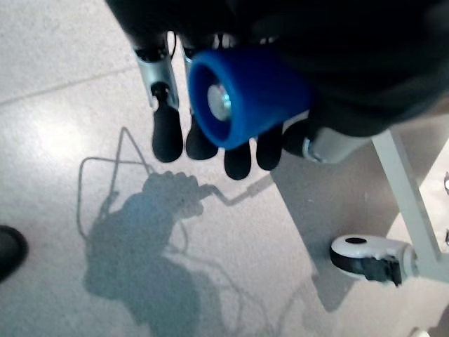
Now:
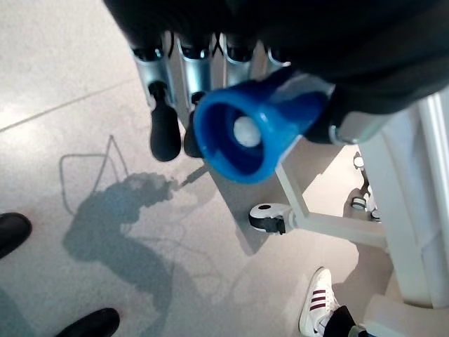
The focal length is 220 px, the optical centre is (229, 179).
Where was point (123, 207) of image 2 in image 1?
[162, 227]
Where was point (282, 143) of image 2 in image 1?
moved
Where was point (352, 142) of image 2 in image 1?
on the gripper
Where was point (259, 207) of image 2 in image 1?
[346, 240]
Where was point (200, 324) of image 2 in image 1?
out of view
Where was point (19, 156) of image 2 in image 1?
[28, 143]
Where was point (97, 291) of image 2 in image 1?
out of view
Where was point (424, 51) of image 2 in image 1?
on the gripper
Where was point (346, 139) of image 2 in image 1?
on the gripper
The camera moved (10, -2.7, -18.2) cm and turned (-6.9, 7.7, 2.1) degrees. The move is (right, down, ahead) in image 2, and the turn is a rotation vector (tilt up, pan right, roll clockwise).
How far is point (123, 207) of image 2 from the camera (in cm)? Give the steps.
In image 1: (162, 227)
Lens distortion: small
Without the rotation = (162, 227) rotated by (6.9, -7.7, -2.1) degrees = (131, 205)
Parallax in x = 131 − 123 = 8 px, too small to triangulate
Depth by eye ≈ 53.6 cm
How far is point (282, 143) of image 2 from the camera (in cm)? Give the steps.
In image 1: it moved, so can't triangulate
Depth by eye ≈ 7.2 cm
